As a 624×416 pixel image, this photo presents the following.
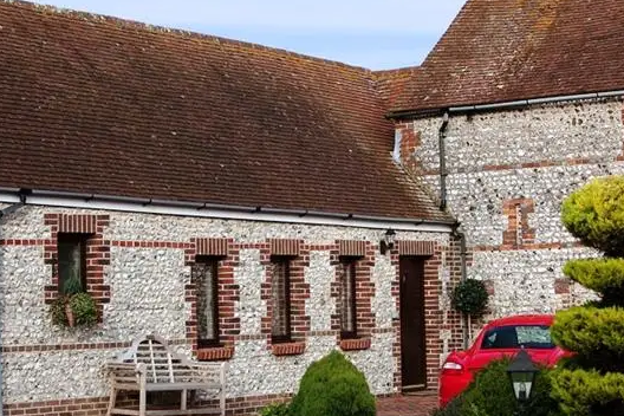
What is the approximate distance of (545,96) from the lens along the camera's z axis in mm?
27782

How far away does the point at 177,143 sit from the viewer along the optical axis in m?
24.7

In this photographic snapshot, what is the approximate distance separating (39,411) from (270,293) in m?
5.32

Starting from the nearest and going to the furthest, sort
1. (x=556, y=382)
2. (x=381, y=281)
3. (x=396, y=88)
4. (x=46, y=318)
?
(x=556, y=382) < (x=46, y=318) < (x=381, y=281) < (x=396, y=88)

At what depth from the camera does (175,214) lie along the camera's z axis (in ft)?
76.1

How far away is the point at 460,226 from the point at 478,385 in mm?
14443

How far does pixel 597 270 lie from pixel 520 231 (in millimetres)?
14801

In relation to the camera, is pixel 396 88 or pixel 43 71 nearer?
pixel 43 71

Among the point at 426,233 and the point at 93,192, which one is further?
the point at 426,233

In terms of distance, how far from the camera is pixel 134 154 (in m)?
23.6

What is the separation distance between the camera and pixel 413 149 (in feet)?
98.3

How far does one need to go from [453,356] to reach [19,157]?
6.93m

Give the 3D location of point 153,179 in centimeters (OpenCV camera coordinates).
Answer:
(-248, -45, 2329)

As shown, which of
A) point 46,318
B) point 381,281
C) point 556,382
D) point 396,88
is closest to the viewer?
point 556,382

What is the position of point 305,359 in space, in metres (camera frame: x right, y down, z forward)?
(-0.11, 2.61, 25.66)

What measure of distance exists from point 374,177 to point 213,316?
555cm

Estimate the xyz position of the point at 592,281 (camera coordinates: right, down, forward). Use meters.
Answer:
(2.59, 0.68, 13.76)

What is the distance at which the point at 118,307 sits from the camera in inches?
877

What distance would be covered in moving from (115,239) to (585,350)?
1016 centimetres

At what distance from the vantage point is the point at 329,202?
26.3 metres

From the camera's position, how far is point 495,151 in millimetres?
28684

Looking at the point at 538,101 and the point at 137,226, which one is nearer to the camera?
the point at 137,226

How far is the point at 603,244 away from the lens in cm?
1399
